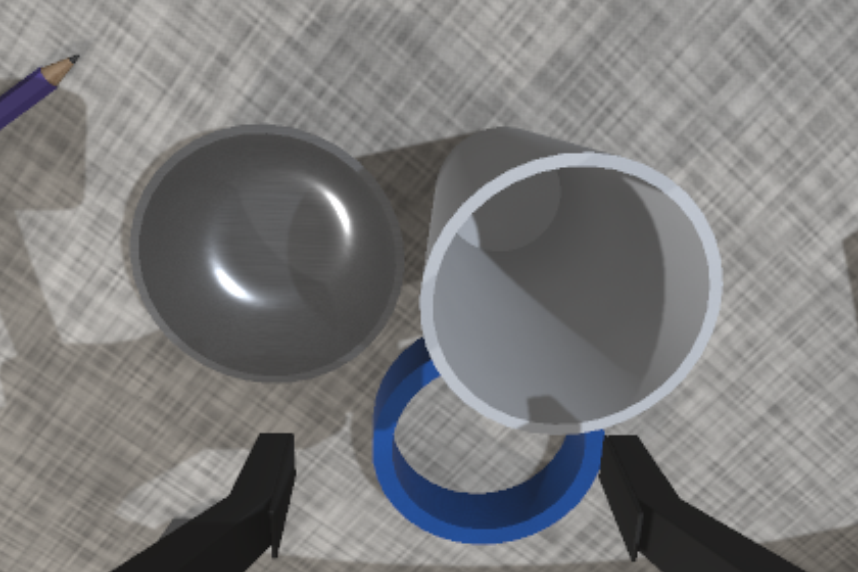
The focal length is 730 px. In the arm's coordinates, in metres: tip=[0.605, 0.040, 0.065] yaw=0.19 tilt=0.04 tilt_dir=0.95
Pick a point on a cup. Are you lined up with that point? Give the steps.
Cup: at (564, 282)
Spot straight below the gripper: (421, 267)
Offset right in the image ≈ 0.046 m
Offset up in the image ≈ 0.010 m (measured in the arm's xy plane; from this camera angle, the point appears below the landing spot)
Image right, in the arm's axes = (cos(yaw), sin(yaw)) = (cos(0.19), sin(0.19)) = (0.982, 0.189)
Image up, in the arm's axes = (-sin(yaw), cos(yaw)) = (-0.189, 0.982)
Move = offset right × image right + offset up × image up = 0.046 × (0.982, 0.189) + 0.010 × (-0.189, 0.982) = (0.043, 0.019) m
Goal = tip + move = (0.605, 0.040) + (0.043, 0.019) = (0.648, 0.059) m
Distance to move = √(0.043² + 0.019²) = 0.047 m
Lined up (within 0.02 m)? 0.047 ≥ 0.02, so no
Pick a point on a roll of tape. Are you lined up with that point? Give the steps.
Roll of tape: at (472, 507)
Spot straight below the gripper: (421, 267)
Offset right in the image ≈ 0.024 m
Offset up in the image ≈ -0.105 m
Image right, in the arm's axes = (cos(yaw), sin(yaw)) = (cos(0.19), sin(0.19)) = (0.982, 0.189)
Image up, in the arm's axes = (-sin(yaw), cos(yaw)) = (-0.189, 0.982)
Move = offset right × image right + offset up × image up = 0.024 × (0.982, 0.189) + (-0.105) × (-0.189, 0.982) = (0.043, -0.099) m
Goal = tip + move = (0.605, 0.040) + (0.043, -0.099) = (0.648, -0.059) m
Distance to move = √(0.043² + (-0.099)²) = 0.108 m
Lined up (within 0.02 m)? 0.108 ≥ 0.02, so no
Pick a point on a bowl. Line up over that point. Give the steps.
Bowl: at (266, 254)
Spot straight below the gripper: (421, 267)
Offset right in the image ≈ -0.060 m
Offset up in the image ≈ 0.006 m
Image right, in the arm's axes = (cos(yaw), sin(yaw)) = (cos(0.19), sin(0.19)) = (0.982, 0.189)
Image up, in the arm's axes = (-sin(yaw), cos(yaw)) = (-0.189, 0.982)
Move = offset right × image right + offset up × image up = -0.060 × (0.982, 0.189) + 0.006 × (-0.189, 0.982) = (-0.060, -0.005) m
Goal = tip + move = (0.605, 0.040) + (-0.060, -0.005) = (0.545, 0.035) m
Distance to move = √((-0.060)² + (-0.005)²) = 0.060 m
Lined up before the move (within 0.02 m)? 0.060 ≥ 0.02, so no
